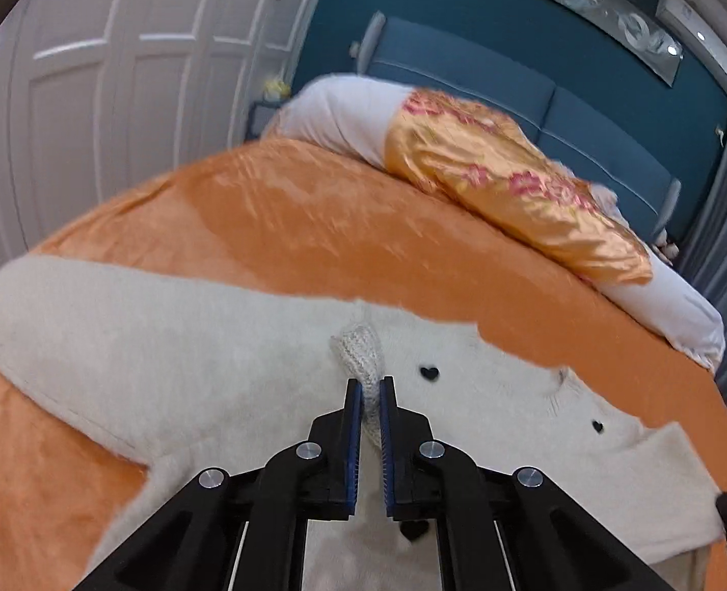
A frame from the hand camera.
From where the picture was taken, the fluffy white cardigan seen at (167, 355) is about 0.20 m away.
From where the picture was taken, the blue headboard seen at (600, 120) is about 1.10 m away.
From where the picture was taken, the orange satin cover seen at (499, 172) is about 0.64 m away.
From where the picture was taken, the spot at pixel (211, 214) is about 0.38 m away.
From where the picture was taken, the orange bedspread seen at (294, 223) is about 0.42 m away.
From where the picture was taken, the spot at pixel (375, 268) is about 0.39 m away.
